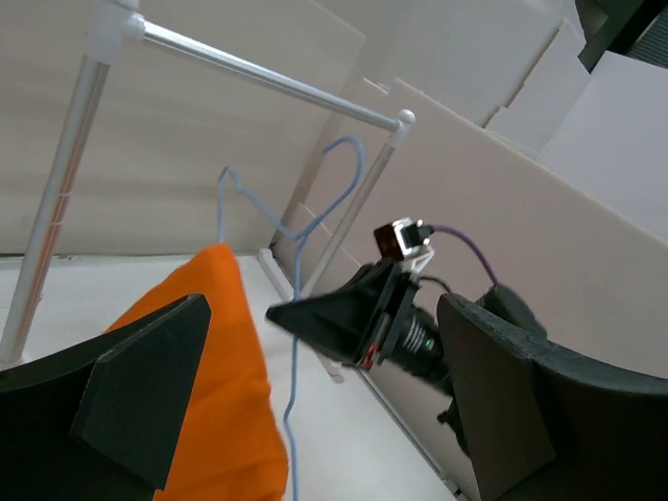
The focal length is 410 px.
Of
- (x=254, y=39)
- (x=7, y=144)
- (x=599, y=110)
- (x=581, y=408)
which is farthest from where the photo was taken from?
(x=599, y=110)

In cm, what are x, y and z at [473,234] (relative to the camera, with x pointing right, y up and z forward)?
(25.0, 4.1, 74.8)

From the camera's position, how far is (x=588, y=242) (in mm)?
629

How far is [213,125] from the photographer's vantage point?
2.465 feet

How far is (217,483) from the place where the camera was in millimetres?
332

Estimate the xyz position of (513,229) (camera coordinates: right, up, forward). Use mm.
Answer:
(304, 47, 703)

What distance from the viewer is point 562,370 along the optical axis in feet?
0.249

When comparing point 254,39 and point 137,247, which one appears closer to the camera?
point 254,39

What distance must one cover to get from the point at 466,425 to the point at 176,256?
836 mm

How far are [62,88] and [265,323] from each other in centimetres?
51.7

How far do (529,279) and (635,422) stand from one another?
698mm

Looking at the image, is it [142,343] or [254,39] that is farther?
[254,39]

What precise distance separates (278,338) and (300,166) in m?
0.403

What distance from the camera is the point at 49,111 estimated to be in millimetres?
571

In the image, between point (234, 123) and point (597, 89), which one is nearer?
point (234, 123)

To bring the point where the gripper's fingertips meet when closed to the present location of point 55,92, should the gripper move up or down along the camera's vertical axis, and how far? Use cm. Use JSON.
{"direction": "up", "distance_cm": 24.5}

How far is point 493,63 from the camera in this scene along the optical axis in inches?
46.62

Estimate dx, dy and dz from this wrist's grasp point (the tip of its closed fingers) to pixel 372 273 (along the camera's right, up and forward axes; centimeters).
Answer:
(3.8, 0.0, 22.8)

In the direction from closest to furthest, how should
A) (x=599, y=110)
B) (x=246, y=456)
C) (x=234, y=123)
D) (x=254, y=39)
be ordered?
(x=246, y=456) → (x=254, y=39) → (x=234, y=123) → (x=599, y=110)

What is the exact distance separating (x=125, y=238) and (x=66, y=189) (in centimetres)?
42.3

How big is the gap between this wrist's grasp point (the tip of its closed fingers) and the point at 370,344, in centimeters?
20.7

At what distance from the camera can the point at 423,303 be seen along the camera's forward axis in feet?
2.688

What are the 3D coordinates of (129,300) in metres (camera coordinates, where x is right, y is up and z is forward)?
(-0.358, -0.075, 0.702)

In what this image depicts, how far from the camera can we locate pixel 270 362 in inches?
29.76

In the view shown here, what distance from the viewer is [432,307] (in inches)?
31.81

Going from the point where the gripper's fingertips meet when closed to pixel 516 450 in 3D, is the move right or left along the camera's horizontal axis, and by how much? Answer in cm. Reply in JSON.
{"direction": "right", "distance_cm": 4.4}

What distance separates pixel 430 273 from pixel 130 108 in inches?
23.60
